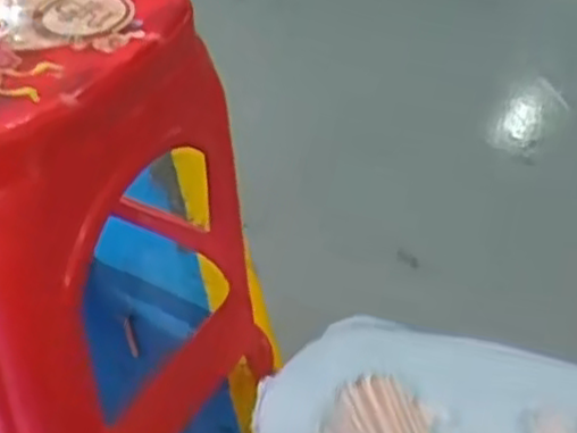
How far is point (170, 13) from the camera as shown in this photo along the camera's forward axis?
26.15 inches

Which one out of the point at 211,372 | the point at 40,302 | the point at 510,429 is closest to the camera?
the point at 510,429

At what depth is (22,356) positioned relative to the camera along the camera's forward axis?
25.16 inches

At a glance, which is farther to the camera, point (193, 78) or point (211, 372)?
point (211, 372)

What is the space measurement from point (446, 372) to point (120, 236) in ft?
2.248

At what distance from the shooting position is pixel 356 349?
560 millimetres

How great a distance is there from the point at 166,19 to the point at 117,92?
101mm

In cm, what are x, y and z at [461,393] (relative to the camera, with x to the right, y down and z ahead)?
(10.7, 11.0, 52.1)

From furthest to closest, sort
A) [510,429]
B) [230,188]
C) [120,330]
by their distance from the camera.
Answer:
[120,330] > [230,188] > [510,429]

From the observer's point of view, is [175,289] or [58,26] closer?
[58,26]

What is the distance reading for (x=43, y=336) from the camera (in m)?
0.651

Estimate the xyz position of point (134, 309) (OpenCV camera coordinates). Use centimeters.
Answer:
(-20.1, 12.2, 107.0)

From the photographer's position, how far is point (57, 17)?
2.205ft

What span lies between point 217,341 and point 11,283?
0.376 m

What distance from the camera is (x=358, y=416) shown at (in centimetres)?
52.3

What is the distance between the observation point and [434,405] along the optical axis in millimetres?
518

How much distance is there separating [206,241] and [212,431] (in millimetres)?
220

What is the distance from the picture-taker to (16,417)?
2.163 feet

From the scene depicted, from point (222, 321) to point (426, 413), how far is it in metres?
0.462

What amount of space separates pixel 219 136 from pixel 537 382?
1.151 ft

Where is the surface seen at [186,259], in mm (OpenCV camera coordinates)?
(-139, 59, 1125)

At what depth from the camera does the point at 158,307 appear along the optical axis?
3.530 feet

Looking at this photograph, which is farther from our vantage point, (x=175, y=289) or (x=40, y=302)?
(x=175, y=289)
